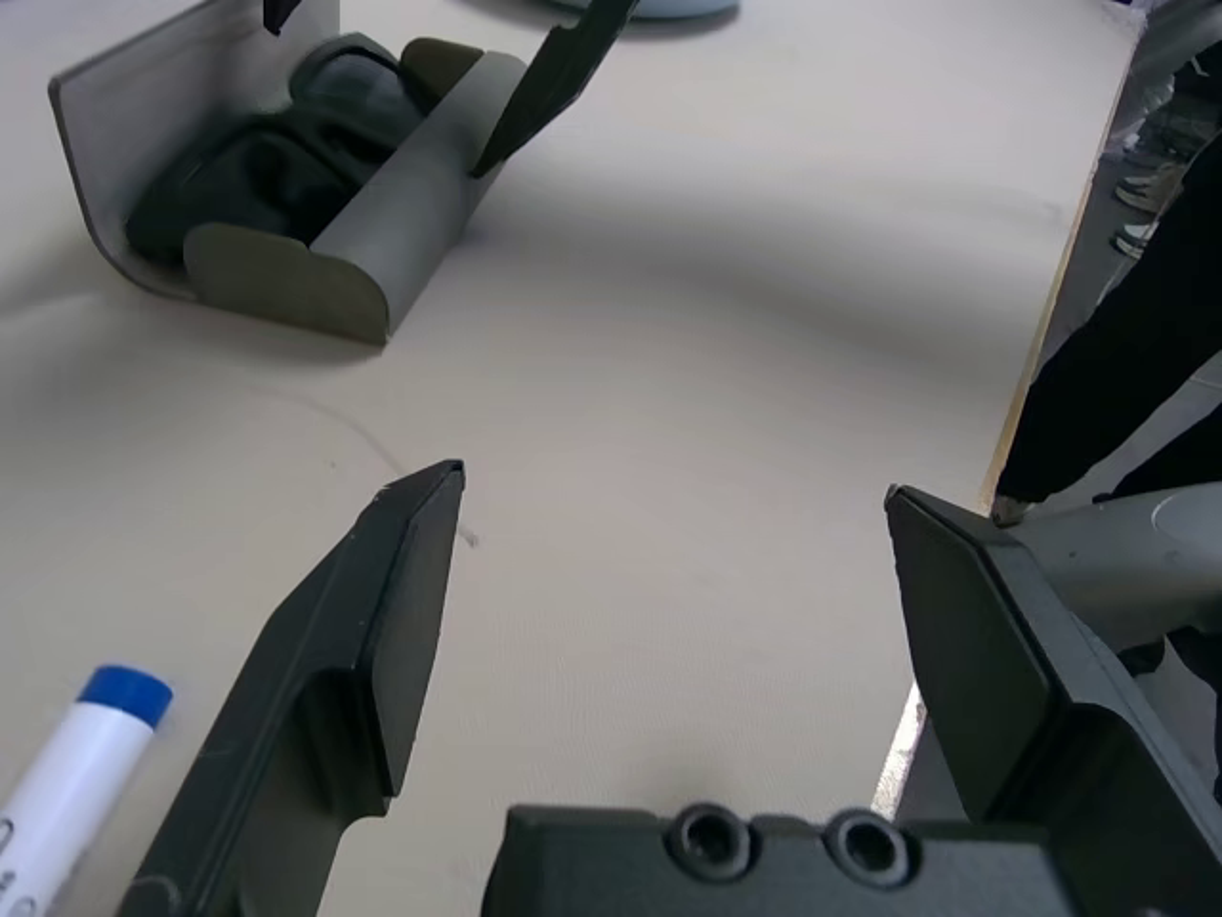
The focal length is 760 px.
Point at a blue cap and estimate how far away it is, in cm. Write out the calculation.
Position in the image: (125, 688)
Opposite edges: (90, 679), (167, 707)
Apparent span = sqrt((167 - 90)^2 + (707 - 679)^2) = 82 px
Real span: about 1.4 cm
Distance from the camera = focal length * real span / apparent span = 760 * 1.4 / 82 = 13.0 cm
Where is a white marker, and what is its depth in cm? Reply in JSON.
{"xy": [62, 803], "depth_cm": 12.3}
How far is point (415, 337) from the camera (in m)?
0.226
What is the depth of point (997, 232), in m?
0.322
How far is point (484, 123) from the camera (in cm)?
27.5
